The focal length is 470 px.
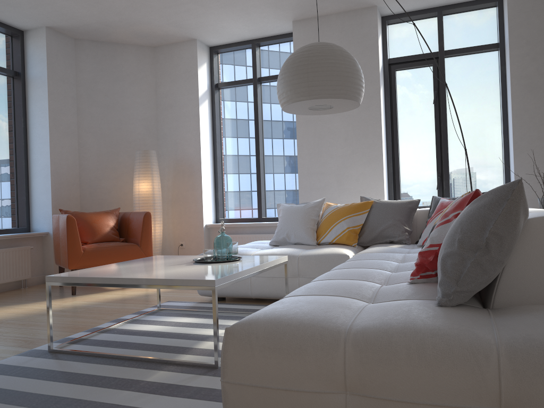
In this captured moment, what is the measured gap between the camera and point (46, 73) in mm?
5495

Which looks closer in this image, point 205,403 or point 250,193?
point 205,403

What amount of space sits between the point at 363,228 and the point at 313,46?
176cm

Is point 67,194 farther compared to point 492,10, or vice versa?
point 67,194

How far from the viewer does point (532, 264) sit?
5.44 feet

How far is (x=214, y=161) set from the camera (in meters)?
6.39

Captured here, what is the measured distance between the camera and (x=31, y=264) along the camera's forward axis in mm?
5363

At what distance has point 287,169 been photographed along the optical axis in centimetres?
615

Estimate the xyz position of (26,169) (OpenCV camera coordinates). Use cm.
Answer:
(-291, -41, 557)

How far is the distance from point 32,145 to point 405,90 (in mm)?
4482

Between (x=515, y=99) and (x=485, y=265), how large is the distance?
3.88 metres

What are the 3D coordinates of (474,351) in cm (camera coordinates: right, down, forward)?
(55, 40, 127)

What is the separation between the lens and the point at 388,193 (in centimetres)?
555

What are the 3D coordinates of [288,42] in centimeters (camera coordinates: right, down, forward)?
(21, -211, 613)

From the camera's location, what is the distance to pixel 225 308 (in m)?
3.69

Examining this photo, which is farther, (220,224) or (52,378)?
(220,224)

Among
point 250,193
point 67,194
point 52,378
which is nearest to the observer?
point 52,378

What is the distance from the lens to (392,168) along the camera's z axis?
5.56 meters

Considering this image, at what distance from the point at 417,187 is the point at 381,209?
161cm

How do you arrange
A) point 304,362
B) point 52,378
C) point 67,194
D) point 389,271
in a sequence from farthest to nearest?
1. point 67,194
2. point 389,271
3. point 52,378
4. point 304,362

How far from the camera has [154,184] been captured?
5.77 m

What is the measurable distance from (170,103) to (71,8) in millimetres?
1626

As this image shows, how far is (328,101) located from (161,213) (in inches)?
133
